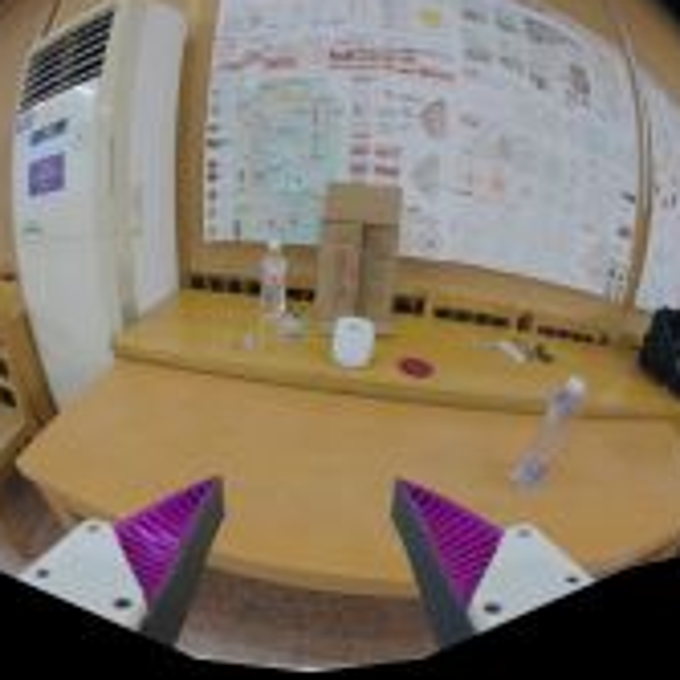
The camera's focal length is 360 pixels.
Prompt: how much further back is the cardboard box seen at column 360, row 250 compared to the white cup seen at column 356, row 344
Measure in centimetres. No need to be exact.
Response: Around 22 cm.

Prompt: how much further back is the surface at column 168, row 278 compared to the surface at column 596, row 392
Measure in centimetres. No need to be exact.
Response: Around 31 cm.

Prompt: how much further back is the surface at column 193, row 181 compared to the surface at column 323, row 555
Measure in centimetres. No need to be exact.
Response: Around 66 cm.

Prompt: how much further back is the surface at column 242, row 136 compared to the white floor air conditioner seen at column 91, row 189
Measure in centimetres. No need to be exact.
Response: Around 32 cm.

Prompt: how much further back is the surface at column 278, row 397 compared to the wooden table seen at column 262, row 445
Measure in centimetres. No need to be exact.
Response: Around 15 cm.

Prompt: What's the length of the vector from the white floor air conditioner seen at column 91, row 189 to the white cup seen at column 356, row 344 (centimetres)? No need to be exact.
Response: Around 80 cm.

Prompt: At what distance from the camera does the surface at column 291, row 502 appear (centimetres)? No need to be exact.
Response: Around 53 cm.

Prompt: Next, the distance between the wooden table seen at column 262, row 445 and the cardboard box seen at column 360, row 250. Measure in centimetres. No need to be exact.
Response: Around 63 cm.

